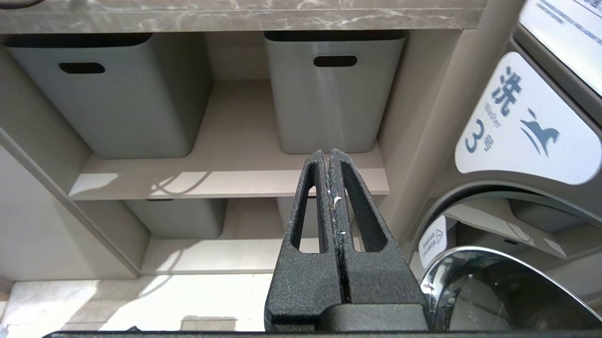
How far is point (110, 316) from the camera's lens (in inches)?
35.30

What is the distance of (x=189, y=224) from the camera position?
94.3 centimetres

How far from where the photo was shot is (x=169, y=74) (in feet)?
1.963

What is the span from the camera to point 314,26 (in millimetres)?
347

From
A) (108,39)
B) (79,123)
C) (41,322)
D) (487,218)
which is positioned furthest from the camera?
(41,322)

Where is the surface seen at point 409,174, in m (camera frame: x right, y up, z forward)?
(0.195, -0.012, 0.555)

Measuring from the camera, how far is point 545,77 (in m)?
0.240

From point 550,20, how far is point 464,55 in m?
0.141

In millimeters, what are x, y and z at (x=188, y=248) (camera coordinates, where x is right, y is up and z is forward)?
(-381, -268, 1010)

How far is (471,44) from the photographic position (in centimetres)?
36.5

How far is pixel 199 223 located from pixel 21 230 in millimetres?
420

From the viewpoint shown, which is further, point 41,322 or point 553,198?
point 41,322

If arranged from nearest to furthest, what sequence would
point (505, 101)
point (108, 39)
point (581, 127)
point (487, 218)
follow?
point (581, 127)
point (505, 101)
point (487, 218)
point (108, 39)

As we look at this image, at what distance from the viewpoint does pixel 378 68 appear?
0.553 meters

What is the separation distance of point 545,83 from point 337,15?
8.25 inches

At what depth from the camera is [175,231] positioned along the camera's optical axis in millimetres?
977

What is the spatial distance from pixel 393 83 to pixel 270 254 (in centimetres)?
66.6

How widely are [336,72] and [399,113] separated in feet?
0.478

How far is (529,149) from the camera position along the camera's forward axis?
26.0 cm

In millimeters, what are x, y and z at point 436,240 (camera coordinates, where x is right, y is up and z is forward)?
(191, -104, 433)

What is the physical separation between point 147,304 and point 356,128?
2.684ft

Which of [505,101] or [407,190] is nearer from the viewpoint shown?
[505,101]
